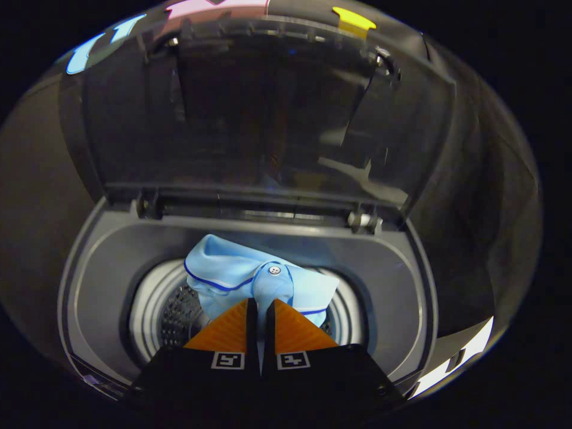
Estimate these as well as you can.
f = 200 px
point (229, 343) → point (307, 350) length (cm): 4
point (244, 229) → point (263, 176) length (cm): 7
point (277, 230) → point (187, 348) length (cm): 15
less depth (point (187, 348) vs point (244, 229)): point (187, 348)
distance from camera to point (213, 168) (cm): 20
